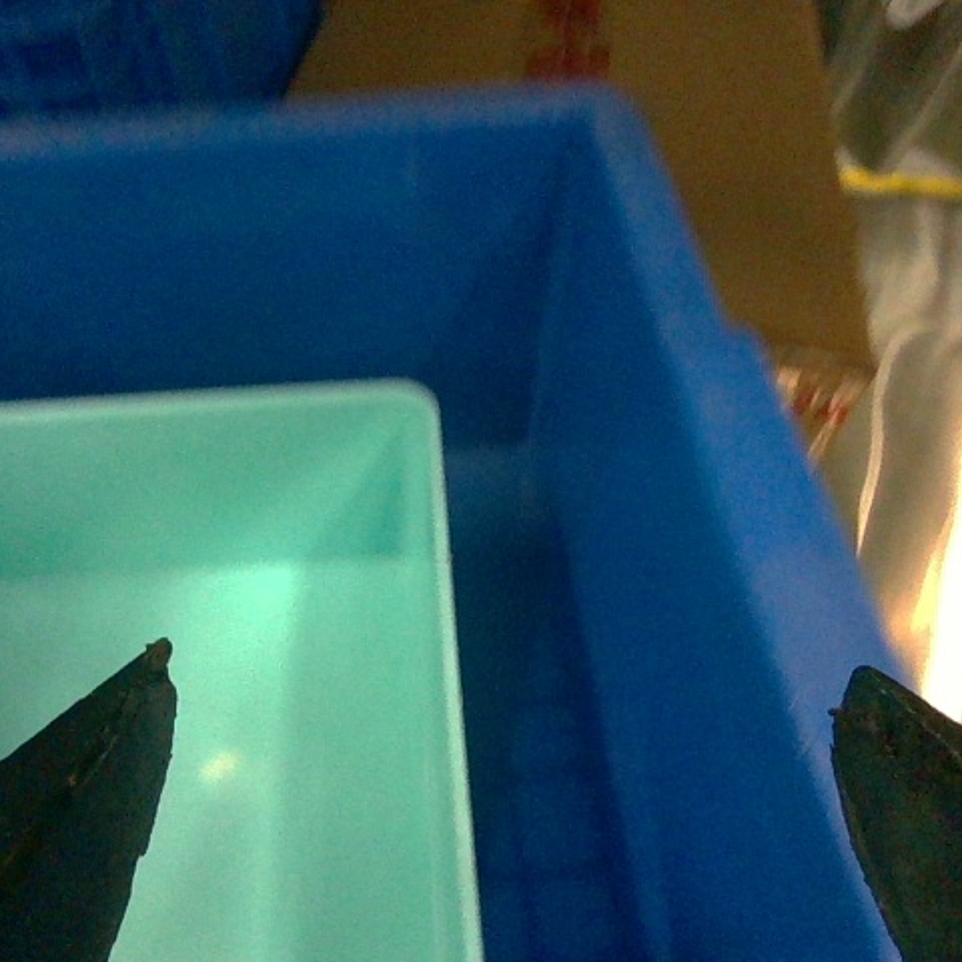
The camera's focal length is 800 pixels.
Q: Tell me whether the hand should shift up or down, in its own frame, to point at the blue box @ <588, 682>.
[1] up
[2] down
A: [2] down
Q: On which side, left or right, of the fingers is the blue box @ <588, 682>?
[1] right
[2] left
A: [1] right
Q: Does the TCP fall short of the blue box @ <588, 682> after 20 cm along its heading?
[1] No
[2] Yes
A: [1] No
